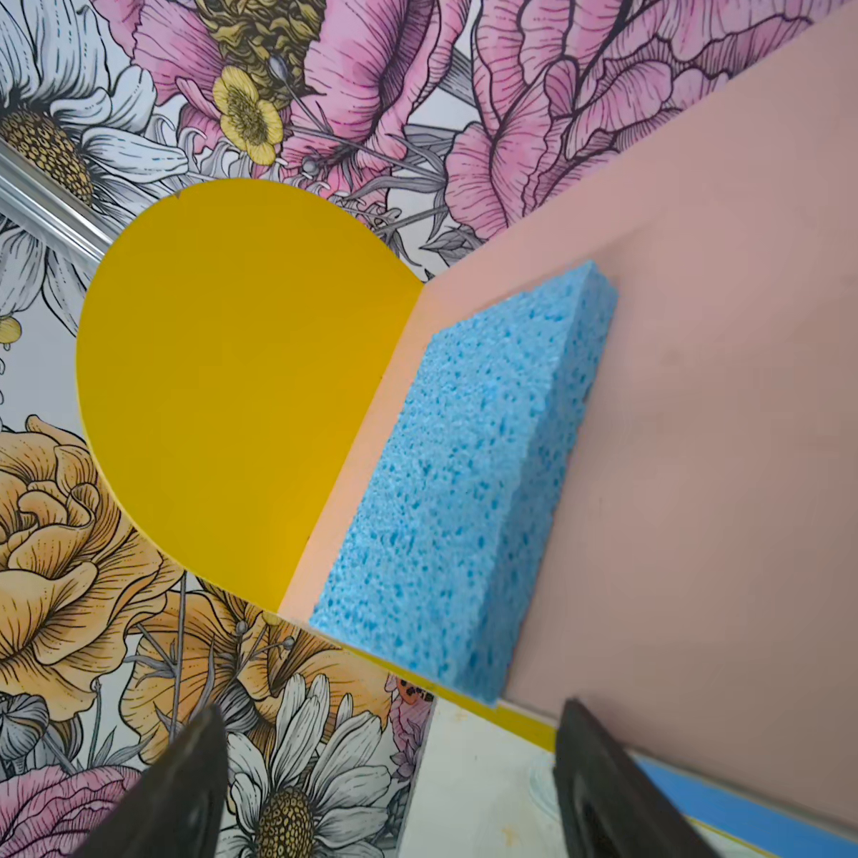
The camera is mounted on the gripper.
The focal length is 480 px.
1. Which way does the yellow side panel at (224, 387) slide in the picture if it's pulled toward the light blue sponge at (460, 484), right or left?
Right
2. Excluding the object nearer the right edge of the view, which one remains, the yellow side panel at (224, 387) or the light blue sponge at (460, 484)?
The yellow side panel
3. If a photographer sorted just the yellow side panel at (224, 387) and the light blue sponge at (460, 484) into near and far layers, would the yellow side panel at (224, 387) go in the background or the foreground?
The background
